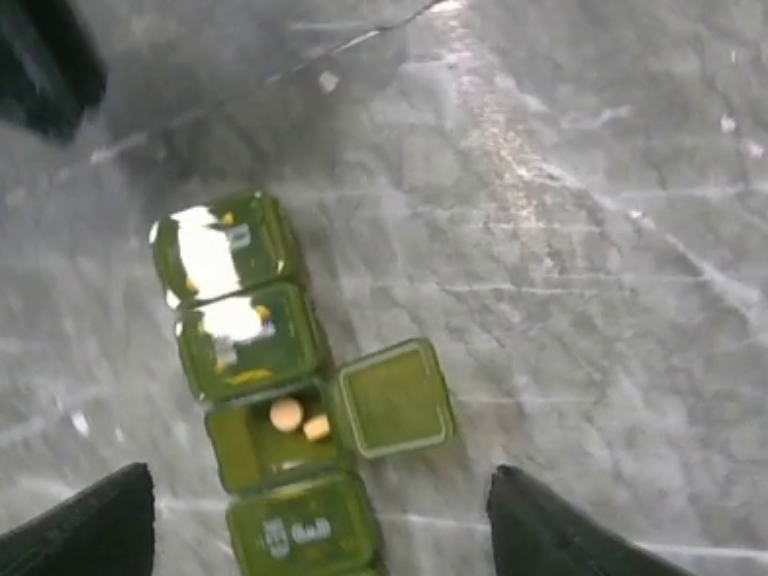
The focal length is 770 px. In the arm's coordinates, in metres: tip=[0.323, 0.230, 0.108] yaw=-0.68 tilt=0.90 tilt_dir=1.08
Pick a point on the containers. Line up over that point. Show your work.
Containers: pixel (296, 528)
Where the gripper would land: (386, 455)
Error right in the image ≈ -0.027 m
Error up in the image ≈ -0.022 m
Image right, in the arm's axes = (cos(yaw), sin(yaw)) = (cos(-0.68), sin(-0.68)) = (0.778, -0.629)
Image up, in the arm's axes = (-sin(yaw), cos(yaw)) = (0.629, 0.778)
Move = error right × image right + error up × image up = -0.027 × (0.778, -0.629) + (-0.022) × (0.629, 0.778) = (-0.035, 0.000) m
Target = tip + move = (0.323, 0.230) + (-0.035, 0.000) = (0.288, 0.230) m
Length of the move = √((-0.035)² + 0.000²) = 0.035 m
Lined up already (within 0.02 m)? 0.035 ≥ 0.02, so no
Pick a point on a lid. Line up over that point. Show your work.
Lid: pixel (392, 400)
Where the gripper would land: (386, 455)
Error right in the image ≈ 0.002 m
Error up in the image ≈ 0.016 m
Image right, in the arm's axes = (cos(yaw), sin(yaw)) = (cos(-0.68), sin(-0.68)) = (0.778, -0.629)
Image up, in the arm's axes = (-sin(yaw), cos(yaw)) = (0.629, 0.778)
Move = error right × image right + error up × image up = 0.002 × (0.778, -0.629) + 0.016 × (0.629, 0.778) = (0.012, 0.011) m
Target = tip + move = (0.323, 0.230) + (0.012, 0.011) = (0.335, 0.241) m
Length of the move = √(0.012² + 0.011²) = 0.016 m
Lined up already (within 0.02 m)? 0.016 < 0.02, so yes
